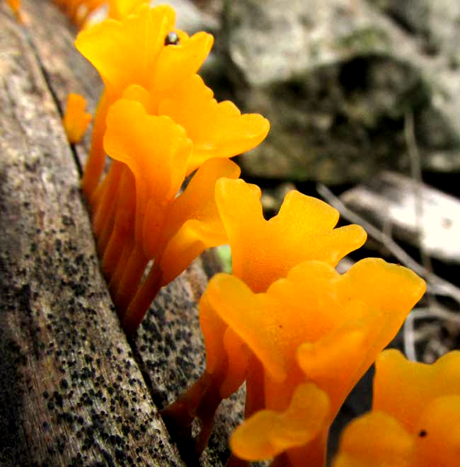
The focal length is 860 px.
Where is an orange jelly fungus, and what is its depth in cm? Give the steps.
Pixel: (258, 274)
Edges: (182, 429), (299, 193)
Size in pixels = √((299 − 182)² + (429 − 193)²) = 263 px
Physical size ≈ 1.2 cm
Distance = focal length × physical size / size in pixels = 860 × 1.2 / 263 = 3.9 cm
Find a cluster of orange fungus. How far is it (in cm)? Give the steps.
Pixel: (155, 151)
Edges: (132, 330), (158, 7)
Size in pixels = √((158 − 132)² + (330 − 7)²) = 324 px
Physical size ≈ 1.7 cm
Distance = focal length × physical size / size in pixels = 860 × 1.7 / 324 = 4.5 cm
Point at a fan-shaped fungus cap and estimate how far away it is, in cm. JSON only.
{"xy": [311, 330], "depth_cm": 3.6}
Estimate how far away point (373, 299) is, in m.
0.036
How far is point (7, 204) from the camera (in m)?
0.052
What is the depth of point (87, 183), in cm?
5.7
